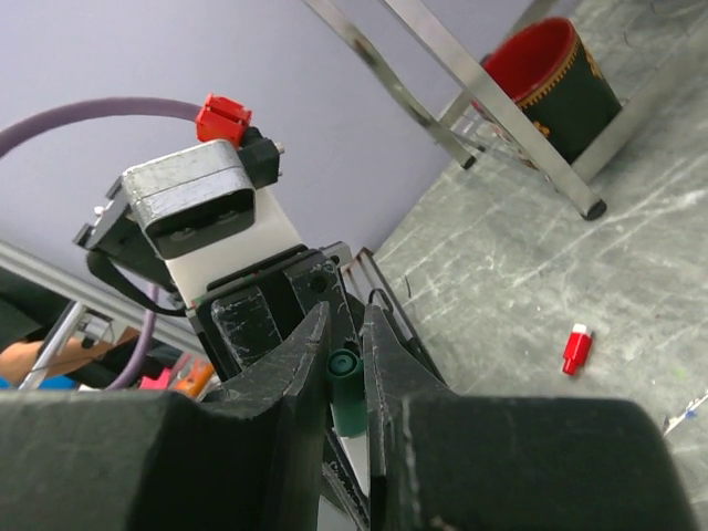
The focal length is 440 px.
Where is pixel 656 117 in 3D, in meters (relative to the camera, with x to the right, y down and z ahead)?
(0.283, -0.140, 0.414)

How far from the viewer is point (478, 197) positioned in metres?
0.583

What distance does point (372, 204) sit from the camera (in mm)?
738

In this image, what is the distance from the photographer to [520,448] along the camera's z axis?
32 mm

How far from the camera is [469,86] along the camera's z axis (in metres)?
0.339

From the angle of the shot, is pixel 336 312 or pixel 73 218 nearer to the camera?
pixel 336 312

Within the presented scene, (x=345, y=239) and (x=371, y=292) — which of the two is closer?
(x=371, y=292)

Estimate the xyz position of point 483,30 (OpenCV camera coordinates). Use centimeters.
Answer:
(18.5, -35.6, 65.8)

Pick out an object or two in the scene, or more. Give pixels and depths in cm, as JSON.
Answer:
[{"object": "red cap", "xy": [575, 349], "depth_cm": 34.0}]

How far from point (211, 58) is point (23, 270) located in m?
0.414

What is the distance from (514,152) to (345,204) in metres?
0.303

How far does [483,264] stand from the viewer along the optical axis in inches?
19.73

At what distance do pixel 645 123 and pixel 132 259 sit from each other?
0.462 metres

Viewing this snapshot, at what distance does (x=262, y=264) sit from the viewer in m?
0.196

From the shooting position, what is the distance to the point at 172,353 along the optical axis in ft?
4.537

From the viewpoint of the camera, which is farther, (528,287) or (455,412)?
(528,287)

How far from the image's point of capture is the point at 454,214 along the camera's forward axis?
60.9cm

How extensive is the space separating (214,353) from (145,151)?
1.781ft
